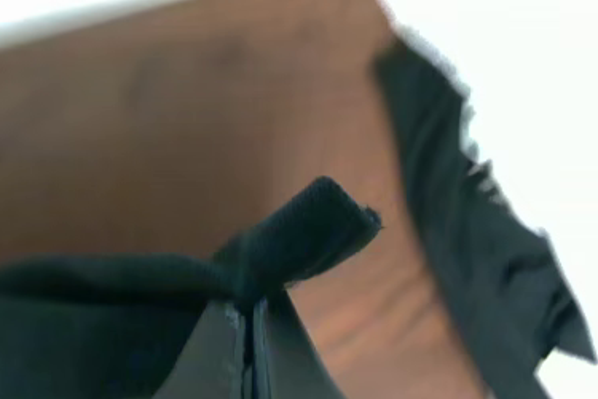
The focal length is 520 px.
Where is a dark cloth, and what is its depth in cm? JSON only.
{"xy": [514, 308], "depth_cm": 36.0}
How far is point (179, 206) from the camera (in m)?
0.437
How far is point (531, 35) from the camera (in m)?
0.403
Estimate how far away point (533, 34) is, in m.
0.403
